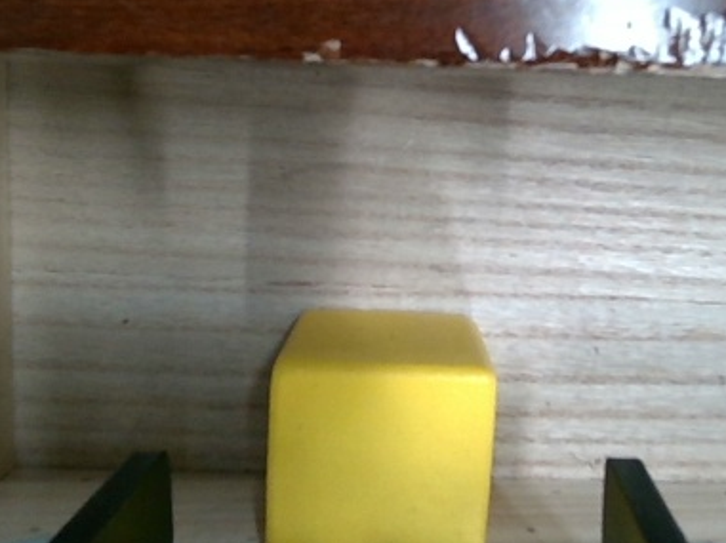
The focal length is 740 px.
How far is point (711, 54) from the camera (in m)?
0.122
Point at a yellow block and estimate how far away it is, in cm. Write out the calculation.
Position in the image: (382, 395)
Edge pixels: (268, 440), (493, 447)
Apparent span = √((493 − 268)² + (447 − 440)²) = 225 px
Real span ≈ 5.0 cm
Depth = focal length × real span / apparent span = 740 × 5.0 / 225 = 16.4 cm
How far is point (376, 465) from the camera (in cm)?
16.4
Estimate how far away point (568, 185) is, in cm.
20.8
